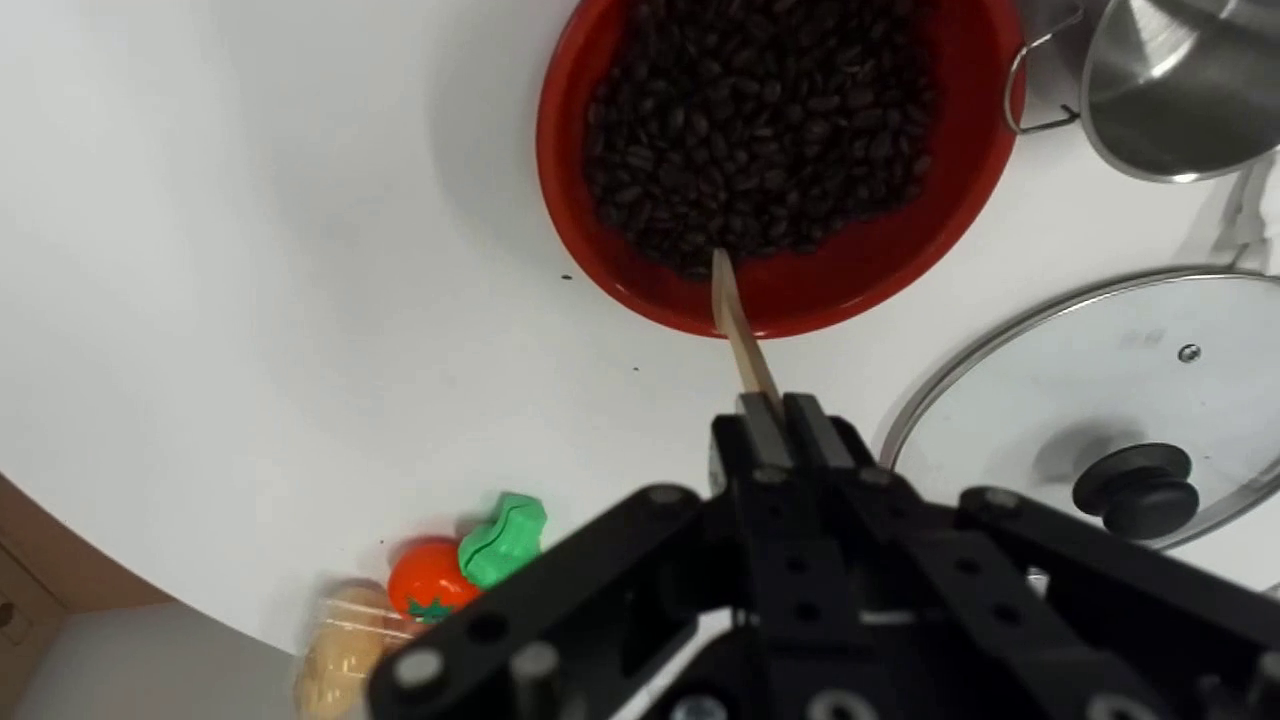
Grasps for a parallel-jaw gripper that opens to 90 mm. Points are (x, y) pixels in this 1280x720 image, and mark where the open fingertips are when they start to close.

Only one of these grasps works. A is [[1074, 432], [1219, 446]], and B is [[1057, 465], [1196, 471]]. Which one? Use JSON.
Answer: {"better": "B", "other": "slips"}

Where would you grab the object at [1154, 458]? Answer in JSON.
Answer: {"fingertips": [[1061, 504], [1215, 427]]}

